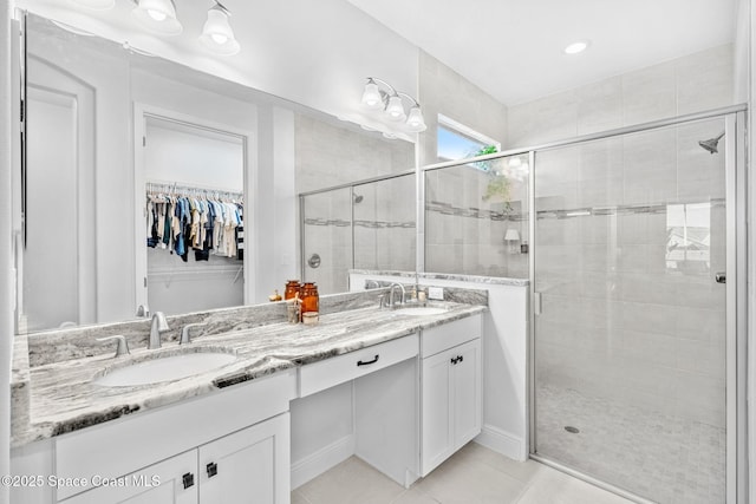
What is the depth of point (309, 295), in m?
1.753
